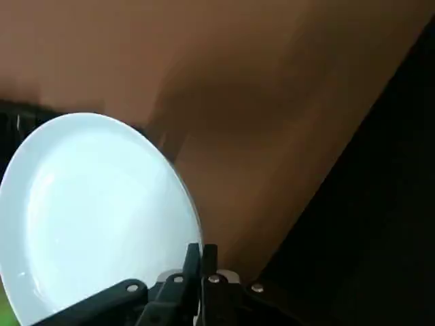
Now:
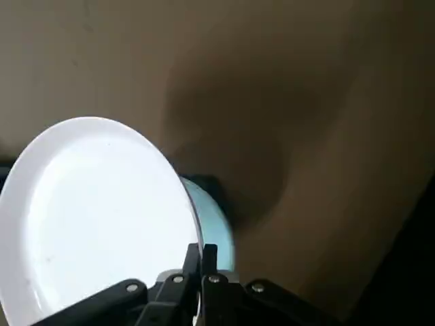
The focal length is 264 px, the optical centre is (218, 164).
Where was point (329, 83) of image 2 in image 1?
[263, 54]
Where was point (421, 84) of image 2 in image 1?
[341, 71]
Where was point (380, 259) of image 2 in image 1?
[293, 230]
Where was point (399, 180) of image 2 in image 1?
[315, 159]
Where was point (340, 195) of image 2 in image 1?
[264, 167]
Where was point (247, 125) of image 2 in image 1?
[179, 84]
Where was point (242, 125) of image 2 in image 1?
[174, 83]
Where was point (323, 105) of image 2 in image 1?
[256, 75]
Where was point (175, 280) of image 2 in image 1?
on the gripper
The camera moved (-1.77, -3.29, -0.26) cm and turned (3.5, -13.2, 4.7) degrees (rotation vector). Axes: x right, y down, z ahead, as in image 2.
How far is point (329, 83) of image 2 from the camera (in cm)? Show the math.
Match in image 1: (263, 54)
Lens distortion: small
With the camera's turn undone = (263, 54) rotated by (-3.5, 13.2, -4.7) degrees = (318, 60)
Parallax in y = 60 - 83 = -23 px
Pixels from centre = 60 - 164 = -104 px
Depth = (focal length · move down - pixels from centre · move ahead) / parallax = (264 · (-3.29) - (-104) · (-0.26)) / (-23) = (-868.56 - 27.04) / (-23) = -895.6 / (-23) = 38.9 cm
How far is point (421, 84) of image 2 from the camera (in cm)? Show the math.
Match in image 1: (341, 71)
Lens distortion: small
With the camera's turn undone = (341, 71) rotated by (-3.5, 13.2, -4.7) degrees = (412, 63)
Parallax in y = 63 - 84 = -21 px
Pixels from centre = 63 - 164 = -101 px
Depth = (focal length · move down - pixels from centre · move ahead) / parallax = (264 · (-3.29) - (-101) · (-0.26)) / (-21) = (-868.56 - 26.26) / (-21) = -894.82 / (-21) = 42.6 cm
